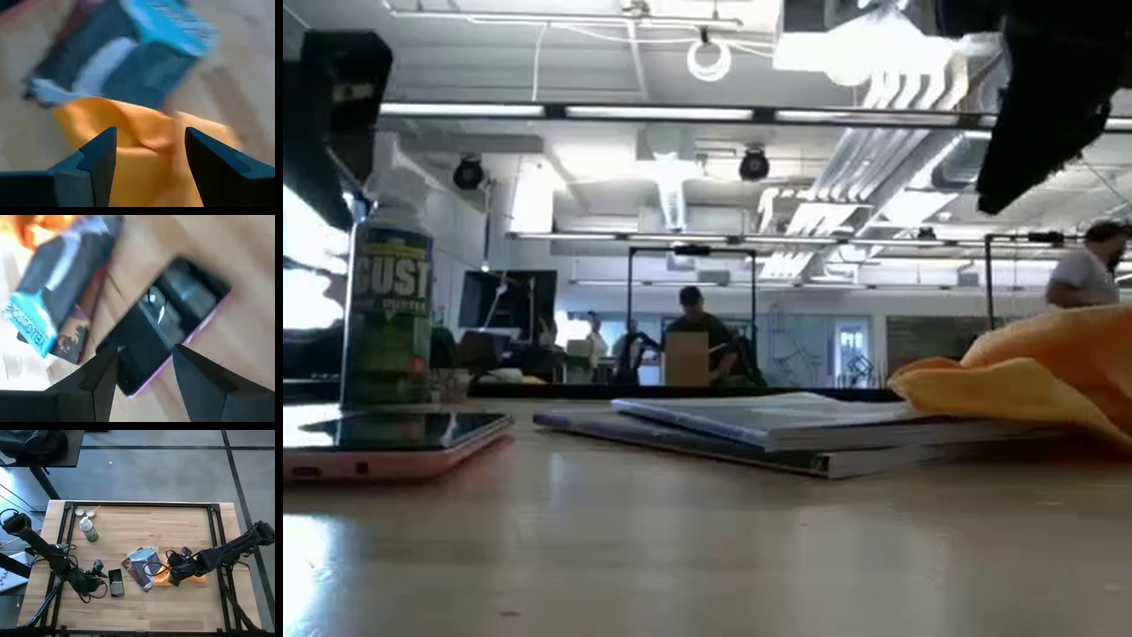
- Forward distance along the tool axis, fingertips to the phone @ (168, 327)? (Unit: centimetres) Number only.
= 7.9
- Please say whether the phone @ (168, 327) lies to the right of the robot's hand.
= Yep
